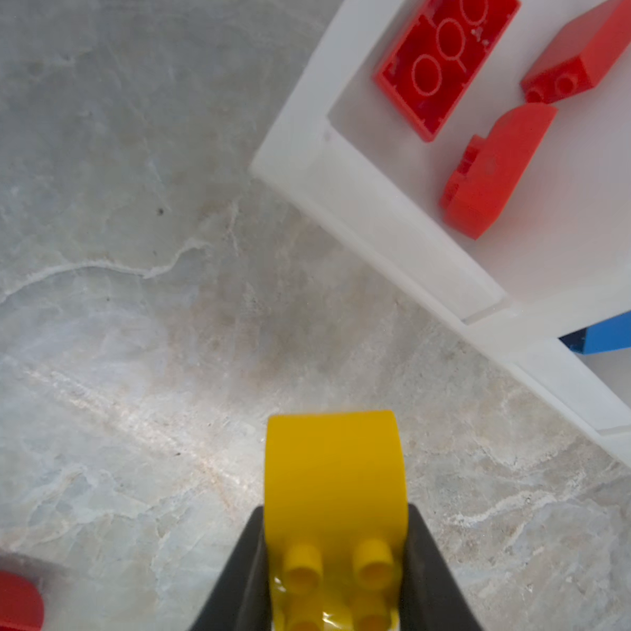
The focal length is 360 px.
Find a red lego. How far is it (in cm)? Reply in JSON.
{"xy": [434, 59], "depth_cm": 13.4}
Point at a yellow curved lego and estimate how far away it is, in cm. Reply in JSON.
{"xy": [336, 495], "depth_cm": 7.9}
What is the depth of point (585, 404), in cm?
18.4
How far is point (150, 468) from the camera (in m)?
0.154
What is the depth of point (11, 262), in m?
0.124
